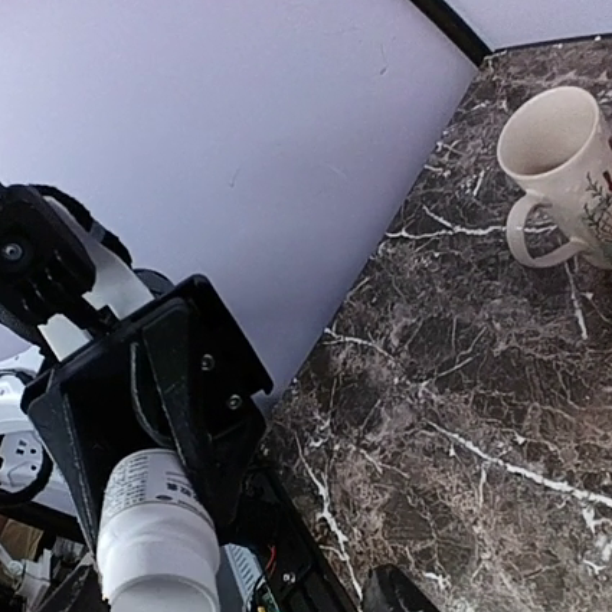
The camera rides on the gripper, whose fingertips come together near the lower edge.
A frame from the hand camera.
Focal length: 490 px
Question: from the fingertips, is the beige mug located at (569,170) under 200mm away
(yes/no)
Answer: No.

